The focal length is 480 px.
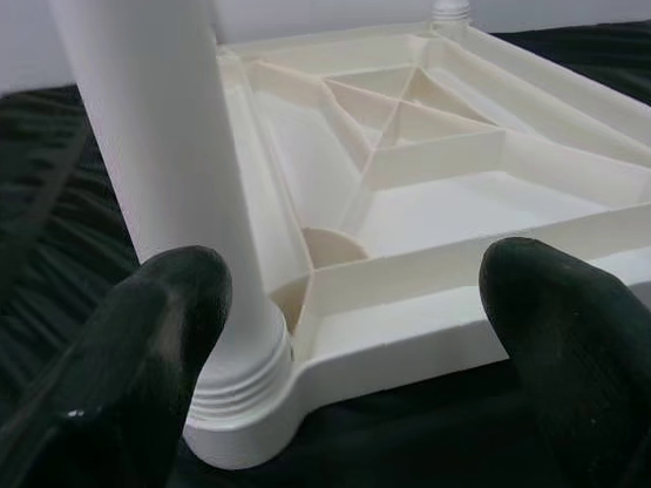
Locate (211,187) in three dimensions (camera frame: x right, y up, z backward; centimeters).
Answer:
(-3.2, 1.6, -13.4)

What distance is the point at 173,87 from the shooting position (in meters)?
0.116

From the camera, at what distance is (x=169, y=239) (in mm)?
135

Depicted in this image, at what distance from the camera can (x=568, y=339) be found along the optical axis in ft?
0.244

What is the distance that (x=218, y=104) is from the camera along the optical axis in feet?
0.422

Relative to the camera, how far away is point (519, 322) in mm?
89

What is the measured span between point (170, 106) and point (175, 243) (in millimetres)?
38

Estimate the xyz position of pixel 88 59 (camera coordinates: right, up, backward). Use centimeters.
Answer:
(-5.6, 4.4, -11.0)

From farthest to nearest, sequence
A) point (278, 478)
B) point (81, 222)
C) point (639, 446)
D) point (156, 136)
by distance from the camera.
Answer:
point (81, 222) → point (278, 478) → point (156, 136) → point (639, 446)

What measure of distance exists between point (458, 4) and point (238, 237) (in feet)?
1.964

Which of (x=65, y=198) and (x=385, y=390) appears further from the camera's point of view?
(x=65, y=198)

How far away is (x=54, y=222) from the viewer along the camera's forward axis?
366 millimetres

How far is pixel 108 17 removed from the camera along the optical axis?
0.103 m

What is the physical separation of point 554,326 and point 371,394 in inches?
5.86

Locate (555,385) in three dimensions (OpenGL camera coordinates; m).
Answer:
(0.037, -0.023, -0.078)

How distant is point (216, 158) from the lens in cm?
13.2

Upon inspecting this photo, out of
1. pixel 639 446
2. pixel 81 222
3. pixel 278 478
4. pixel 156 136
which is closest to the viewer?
pixel 639 446

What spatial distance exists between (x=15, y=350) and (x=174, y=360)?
247 mm

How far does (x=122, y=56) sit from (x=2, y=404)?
210mm

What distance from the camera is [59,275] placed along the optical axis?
12.31 inches

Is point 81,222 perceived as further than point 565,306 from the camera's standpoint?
Yes

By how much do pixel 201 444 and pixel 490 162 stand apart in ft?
0.855

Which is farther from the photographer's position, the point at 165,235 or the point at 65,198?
the point at 65,198
